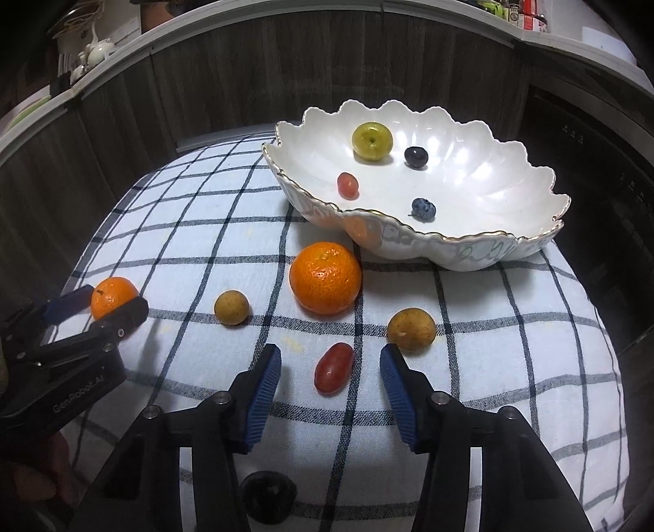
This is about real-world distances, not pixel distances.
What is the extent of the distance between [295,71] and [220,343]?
615mm

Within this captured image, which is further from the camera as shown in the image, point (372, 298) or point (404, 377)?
point (372, 298)

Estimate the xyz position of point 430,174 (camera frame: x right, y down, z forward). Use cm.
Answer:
(11.7, -12.6, 25.9)

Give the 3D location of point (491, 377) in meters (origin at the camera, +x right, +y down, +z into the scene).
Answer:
(0.099, 0.058, 0.125)

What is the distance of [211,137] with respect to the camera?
0.572 m

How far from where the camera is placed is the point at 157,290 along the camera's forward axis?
175 mm

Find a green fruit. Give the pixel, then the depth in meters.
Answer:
(372, 140), 0.247 meters

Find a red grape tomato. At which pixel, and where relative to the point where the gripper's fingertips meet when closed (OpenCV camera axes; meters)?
[333,367], offset (0.001, 0.007, -0.004)

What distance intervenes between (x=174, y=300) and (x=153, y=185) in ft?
0.803

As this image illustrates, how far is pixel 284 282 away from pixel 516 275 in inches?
7.35

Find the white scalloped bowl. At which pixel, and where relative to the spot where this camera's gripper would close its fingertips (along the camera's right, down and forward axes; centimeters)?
(470,250), offset (7.2, -5.3, -1.3)

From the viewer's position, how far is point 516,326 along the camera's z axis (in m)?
0.142

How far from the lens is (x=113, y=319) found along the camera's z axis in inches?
4.21

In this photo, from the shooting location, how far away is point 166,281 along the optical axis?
18.1cm

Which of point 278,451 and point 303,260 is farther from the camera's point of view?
point 303,260

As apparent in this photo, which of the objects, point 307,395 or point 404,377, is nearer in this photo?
point 404,377

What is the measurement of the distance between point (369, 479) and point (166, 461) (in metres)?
0.095

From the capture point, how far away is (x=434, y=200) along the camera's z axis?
228 mm

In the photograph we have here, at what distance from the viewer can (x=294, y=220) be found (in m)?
0.223

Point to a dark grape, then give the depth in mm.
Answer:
(416,156), 252 mm

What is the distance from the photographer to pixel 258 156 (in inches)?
12.06

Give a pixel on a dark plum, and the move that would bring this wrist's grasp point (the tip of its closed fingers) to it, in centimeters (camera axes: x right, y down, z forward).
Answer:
(268, 495), offset (-2.8, 5.6, -5.0)

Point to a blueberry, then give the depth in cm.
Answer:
(423, 208), 19.5 cm
